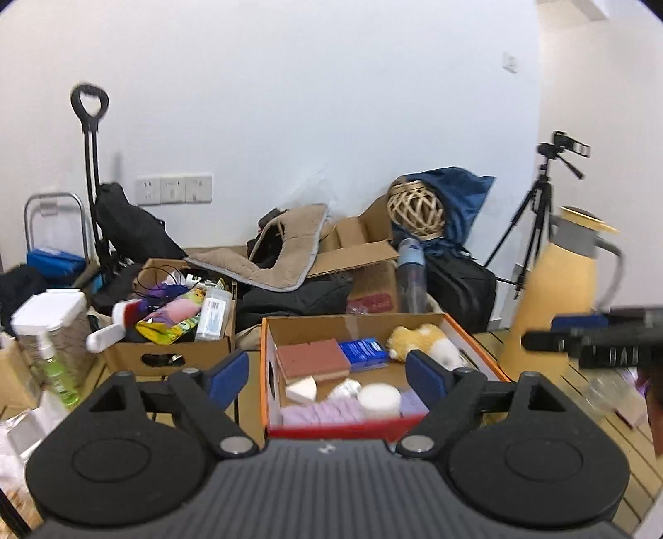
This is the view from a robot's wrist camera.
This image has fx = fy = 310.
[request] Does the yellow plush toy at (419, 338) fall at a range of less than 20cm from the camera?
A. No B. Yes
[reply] A
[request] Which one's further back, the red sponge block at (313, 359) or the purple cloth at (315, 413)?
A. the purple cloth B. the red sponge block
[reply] B
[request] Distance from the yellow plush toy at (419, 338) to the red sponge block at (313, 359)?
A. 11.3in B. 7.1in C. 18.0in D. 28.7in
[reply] B
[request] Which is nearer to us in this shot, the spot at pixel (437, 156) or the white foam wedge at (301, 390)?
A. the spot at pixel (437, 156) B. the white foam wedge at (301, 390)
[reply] B
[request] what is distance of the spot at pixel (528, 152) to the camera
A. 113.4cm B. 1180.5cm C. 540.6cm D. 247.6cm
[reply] A
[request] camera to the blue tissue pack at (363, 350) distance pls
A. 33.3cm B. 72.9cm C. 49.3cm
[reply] C
